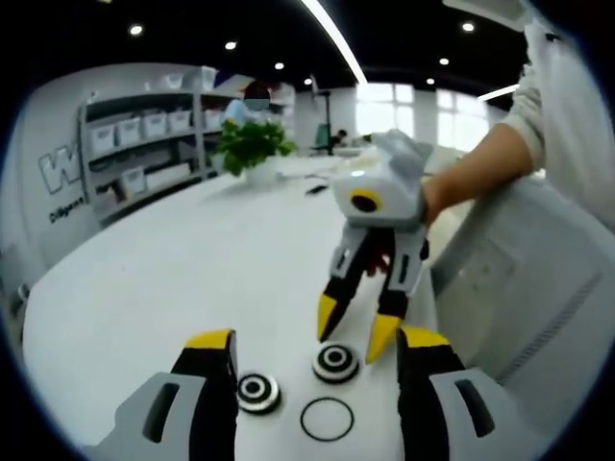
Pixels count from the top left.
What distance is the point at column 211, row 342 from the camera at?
0.085 metres.
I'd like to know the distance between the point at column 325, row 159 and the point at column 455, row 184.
1.415 metres.
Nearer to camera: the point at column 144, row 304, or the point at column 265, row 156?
The point at column 144, row 304.
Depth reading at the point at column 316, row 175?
0.968 metres.
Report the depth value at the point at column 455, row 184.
0.222 metres.
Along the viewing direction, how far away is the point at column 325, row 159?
1.530 metres.
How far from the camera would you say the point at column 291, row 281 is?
0.292 metres.
